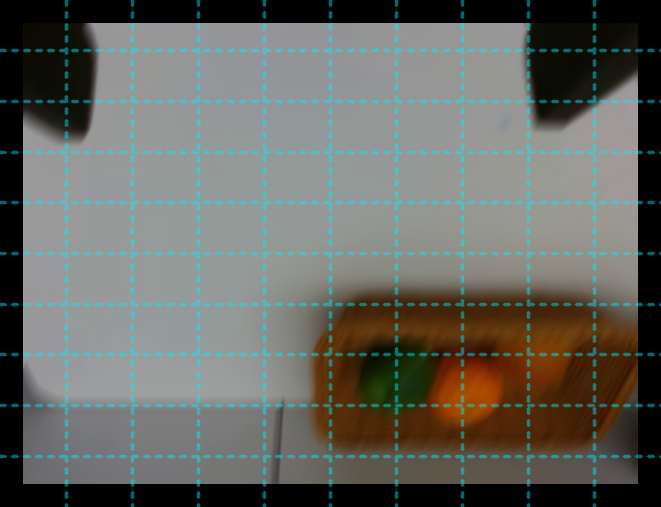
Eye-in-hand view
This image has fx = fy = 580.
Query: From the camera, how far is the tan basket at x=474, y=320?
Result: ~504 millimetres
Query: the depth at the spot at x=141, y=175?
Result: ~457 millimetres
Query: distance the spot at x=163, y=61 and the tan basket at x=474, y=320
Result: ~319 millimetres
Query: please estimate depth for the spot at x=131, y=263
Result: ~521 millimetres
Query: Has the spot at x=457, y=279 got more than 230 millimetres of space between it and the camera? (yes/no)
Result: Yes
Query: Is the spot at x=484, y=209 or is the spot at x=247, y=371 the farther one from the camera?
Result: The spot at x=247, y=371
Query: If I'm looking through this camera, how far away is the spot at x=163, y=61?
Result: ~395 millimetres
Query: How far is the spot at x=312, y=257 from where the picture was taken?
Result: ~517 millimetres
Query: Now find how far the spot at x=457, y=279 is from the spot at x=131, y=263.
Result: ~293 millimetres
